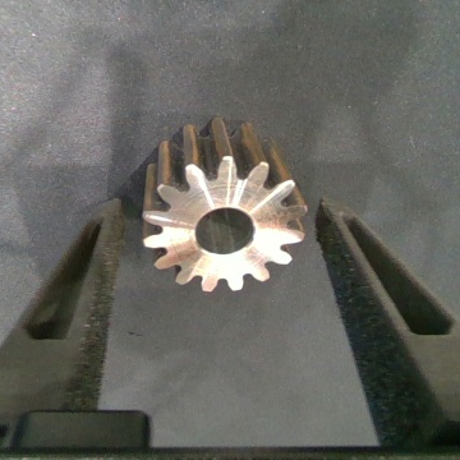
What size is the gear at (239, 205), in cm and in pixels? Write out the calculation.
Actual size ~ 3.9 cm
Edge pixels: (145, 205), (304, 205)
Size in the image = 304 - 145 = 159 px
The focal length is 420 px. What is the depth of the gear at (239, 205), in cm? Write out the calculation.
Distance = focal length * actual size / size in the image = 420 * 3.9 / 159 = 10.3 cm
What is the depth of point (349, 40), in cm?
10.5
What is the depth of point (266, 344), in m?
0.17
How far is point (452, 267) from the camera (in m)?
0.15
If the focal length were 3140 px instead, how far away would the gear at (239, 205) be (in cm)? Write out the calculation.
Distance = focal length * actual size / size in the image = 3140 * 3.9 / 159 = 77.0 cm
